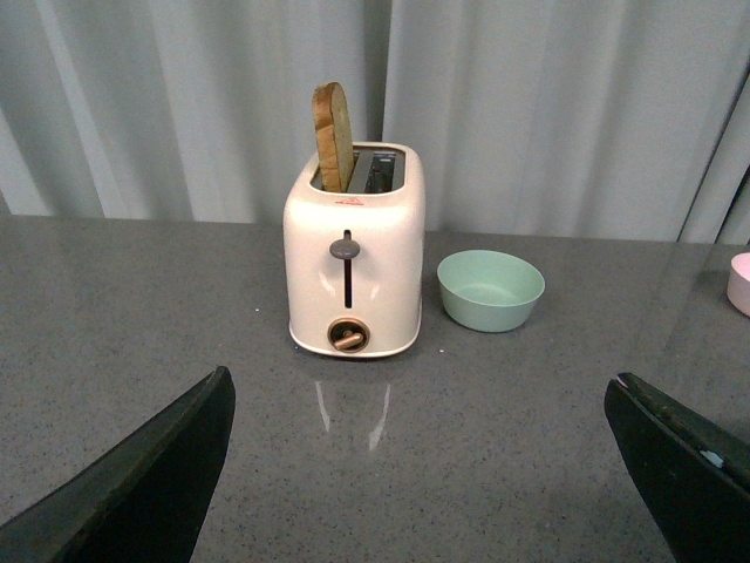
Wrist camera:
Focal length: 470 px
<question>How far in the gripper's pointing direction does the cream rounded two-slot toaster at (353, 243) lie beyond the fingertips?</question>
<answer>10.4 inches</answer>
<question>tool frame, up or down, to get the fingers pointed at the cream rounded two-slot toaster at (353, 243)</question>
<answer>Down</answer>
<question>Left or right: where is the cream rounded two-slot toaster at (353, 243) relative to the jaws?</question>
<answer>Left</answer>
